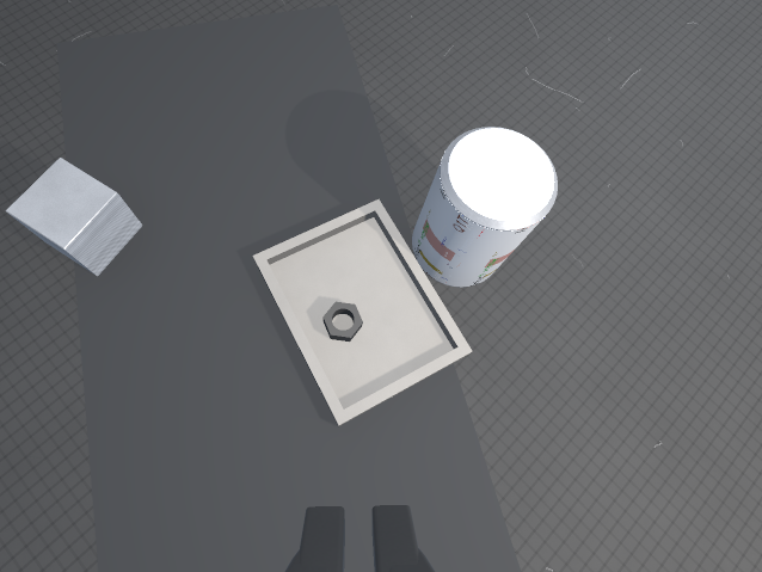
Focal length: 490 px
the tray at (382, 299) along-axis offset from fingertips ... 262 millimetres.
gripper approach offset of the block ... 225 millimetres.
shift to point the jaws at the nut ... Left 9 millimetres and up 8 millimetres.
